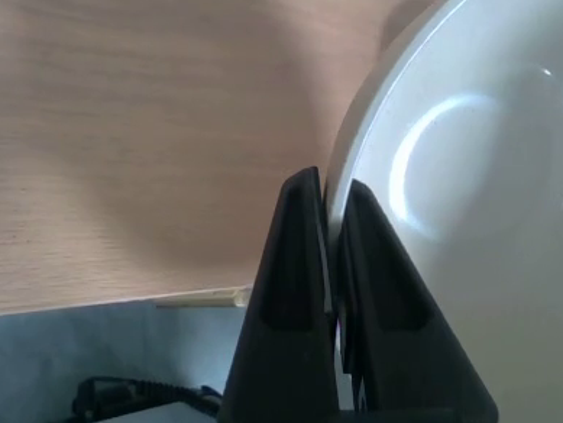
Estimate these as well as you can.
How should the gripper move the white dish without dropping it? Keep a firm but gentle pinch on its rim, and lift it slowly while keeping it level.
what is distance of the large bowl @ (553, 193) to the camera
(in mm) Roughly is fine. 176 mm
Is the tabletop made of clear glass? No, the tabletop has a brown wood-grain surface.
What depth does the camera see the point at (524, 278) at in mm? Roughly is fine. 177 mm
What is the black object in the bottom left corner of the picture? It looks like a black cable with a thicker connector or plug on its end.
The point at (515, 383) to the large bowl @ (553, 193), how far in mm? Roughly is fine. 72 mm
